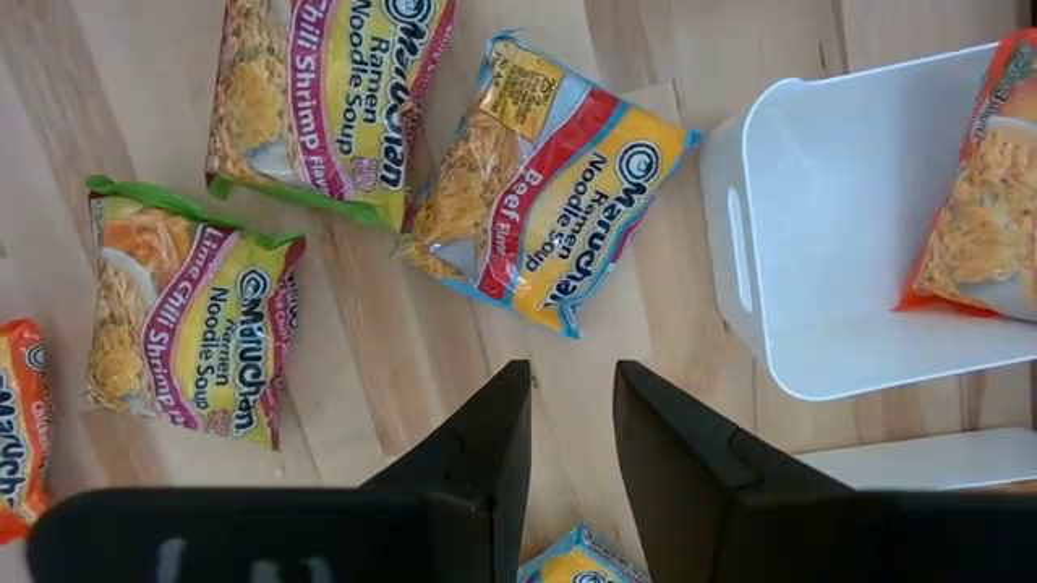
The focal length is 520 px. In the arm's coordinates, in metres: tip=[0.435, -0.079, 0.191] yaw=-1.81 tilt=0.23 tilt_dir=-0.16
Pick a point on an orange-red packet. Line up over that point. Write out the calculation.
Orange-red packet: at (26, 410)
Where the gripper would land: (548, 292)
Gap right in the image ≈ -0.289 m
Gap up in the image ≈ -0.068 m
Image right, in the arm's axes = (cos(yaw), sin(yaw)) = (cos(-1.81), sin(-1.81)) = (-0.237, -0.972)
Image up, in the arm's axes = (-sin(yaw), cos(yaw)) = (0.972, -0.237)
Move = gap right × image right + gap up × image up = -0.289 × (-0.237, -0.972) + (-0.068) × (0.972, -0.237) = (0.002, 0.297) m
Goal = tip + move = (0.435, -0.079) + (0.002, 0.297) = (0.437, 0.218) m
Distance to move = √(0.002² + 0.297²) = 0.297 m
Lined up before the move (within 0.02 m)? 0.297 ≥ 0.02, so no
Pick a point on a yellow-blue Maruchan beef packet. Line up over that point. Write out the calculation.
Yellow-blue Maruchan beef packet: at (580, 559)
Where the gripper would land: (548, 292)
Gap right in the image ≈ 0.021 m
Gap up in the image ≈ -0.161 m
Image right, in the arm's axes = (cos(yaw), sin(yaw)) = (cos(-1.81), sin(-1.81)) = (-0.237, -0.972)
Image up, in the arm's axes = (-sin(yaw), cos(yaw)) = (0.972, -0.237)
Move = gap right × image right + gap up × image up = 0.021 × (-0.237, -0.972) + (-0.161) × (0.972, -0.237) = (-0.161, 0.018) m
Goal = tip + move = (0.435, -0.079) + (-0.161, 0.018) = (0.274, -0.061) m
Distance to move = √((-0.161)² + 0.018²) = 0.162 m
Lined up before the move (within 0.02 m)? 0.162 ≥ 0.02, so no
